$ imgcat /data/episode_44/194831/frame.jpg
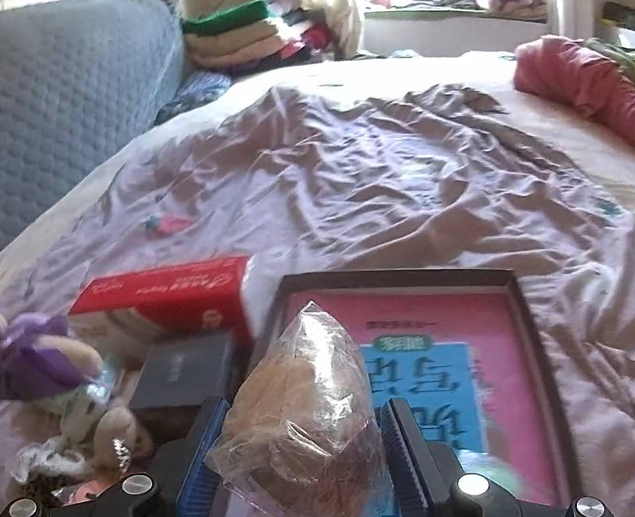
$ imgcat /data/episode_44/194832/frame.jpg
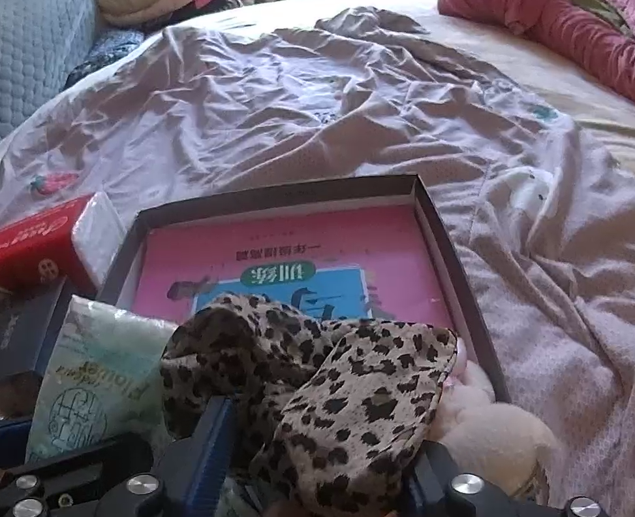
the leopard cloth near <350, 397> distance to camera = 10.2 cm
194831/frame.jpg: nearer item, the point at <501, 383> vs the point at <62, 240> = The point at <501, 383>
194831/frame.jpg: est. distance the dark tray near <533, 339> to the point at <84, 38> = 139.9 cm
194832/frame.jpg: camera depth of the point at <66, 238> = 22.1 cm
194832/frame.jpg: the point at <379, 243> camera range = 28.1 cm
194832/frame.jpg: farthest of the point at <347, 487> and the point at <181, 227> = The point at <181, 227>
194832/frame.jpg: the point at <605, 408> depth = 16.4 cm
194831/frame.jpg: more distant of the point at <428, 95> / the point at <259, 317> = The point at <428, 95>
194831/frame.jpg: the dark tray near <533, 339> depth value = 29.0 cm
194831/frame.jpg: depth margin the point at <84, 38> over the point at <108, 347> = 67.5 cm
